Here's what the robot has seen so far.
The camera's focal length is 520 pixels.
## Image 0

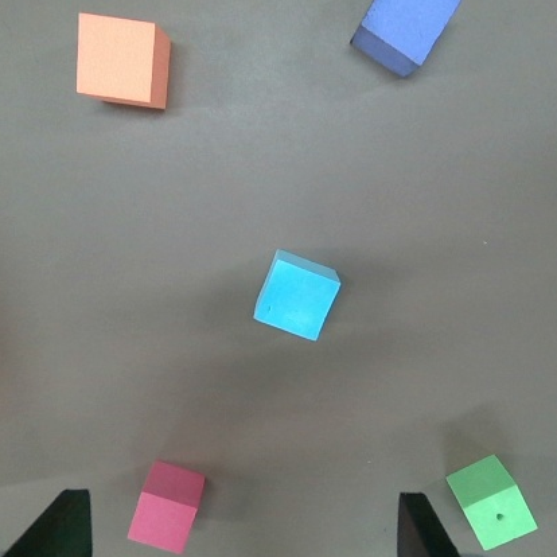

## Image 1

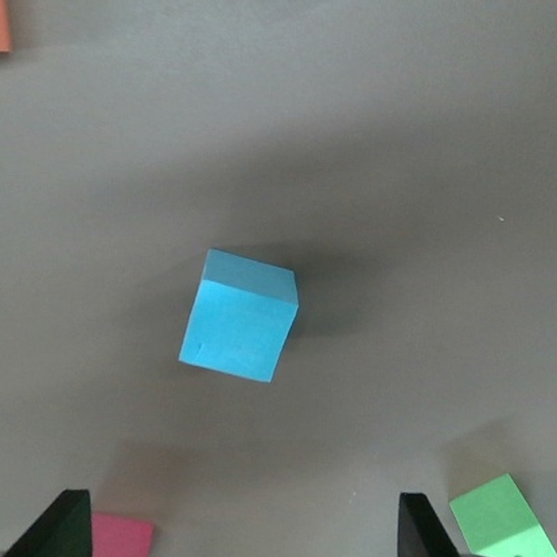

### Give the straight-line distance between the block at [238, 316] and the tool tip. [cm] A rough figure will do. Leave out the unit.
17

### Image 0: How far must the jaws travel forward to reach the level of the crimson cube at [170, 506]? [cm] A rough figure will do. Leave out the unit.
35

